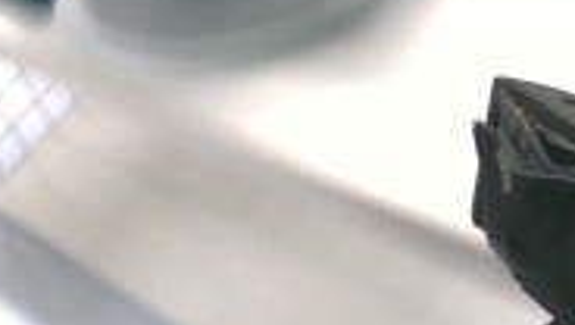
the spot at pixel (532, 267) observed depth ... 9.4 centimetres
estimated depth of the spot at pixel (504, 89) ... 9.7 centimetres
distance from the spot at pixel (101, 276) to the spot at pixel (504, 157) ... 33.0 centimetres
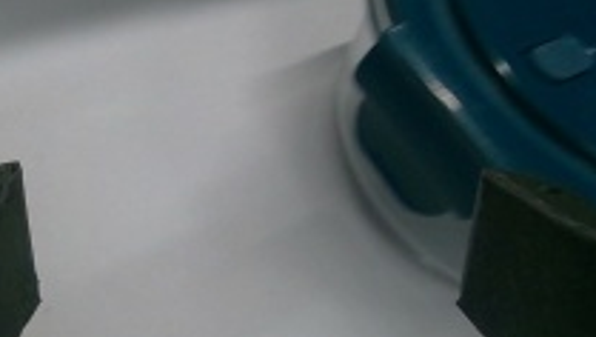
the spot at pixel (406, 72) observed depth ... 15.7 centimetres
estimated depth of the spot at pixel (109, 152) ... 19.0 centimetres
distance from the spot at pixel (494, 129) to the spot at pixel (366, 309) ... 7.2 centimetres
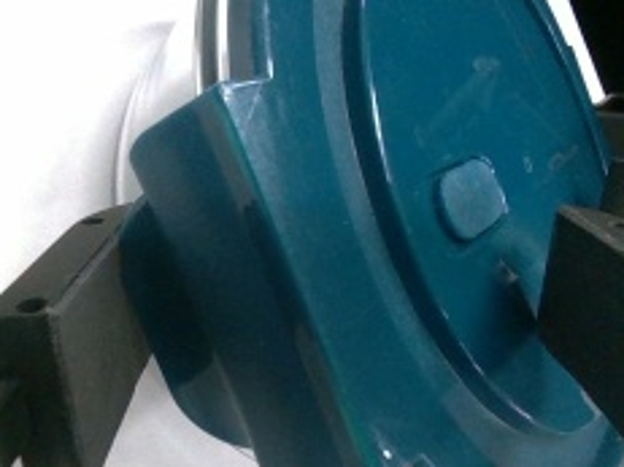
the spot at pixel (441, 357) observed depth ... 7.7 centimetres
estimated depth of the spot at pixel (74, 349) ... 6.8 centimetres
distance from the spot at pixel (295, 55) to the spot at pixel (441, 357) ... 4.2 centimetres
